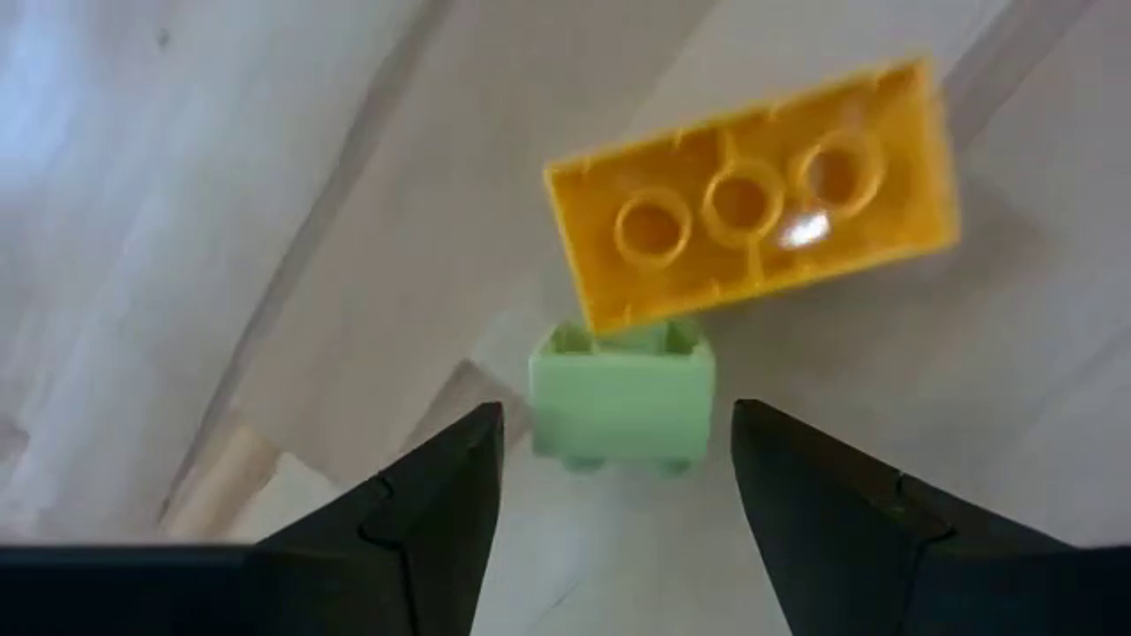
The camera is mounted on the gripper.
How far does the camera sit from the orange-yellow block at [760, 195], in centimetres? 10.0 cm
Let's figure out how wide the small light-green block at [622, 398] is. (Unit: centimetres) 3.2 cm
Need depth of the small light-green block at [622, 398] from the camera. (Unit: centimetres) 10.0 cm
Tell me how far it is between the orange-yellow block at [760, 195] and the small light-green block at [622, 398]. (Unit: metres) 0.043 m
